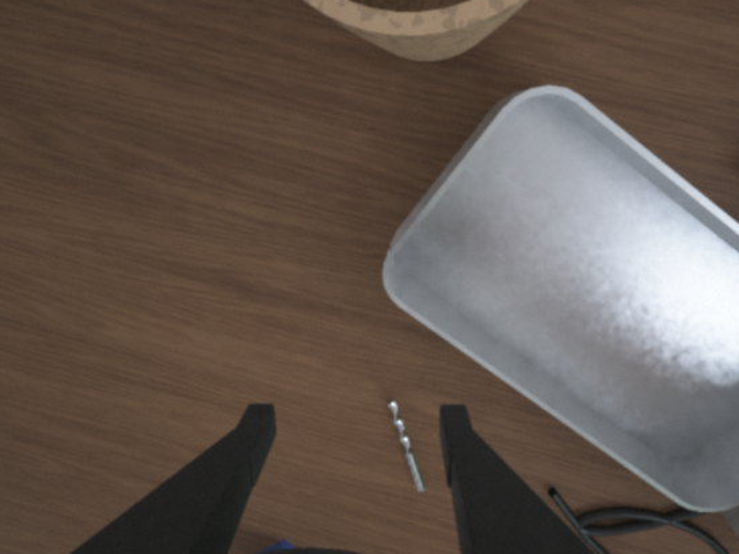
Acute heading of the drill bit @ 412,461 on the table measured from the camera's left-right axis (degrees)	72
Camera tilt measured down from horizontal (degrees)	64
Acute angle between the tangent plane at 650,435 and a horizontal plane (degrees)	0
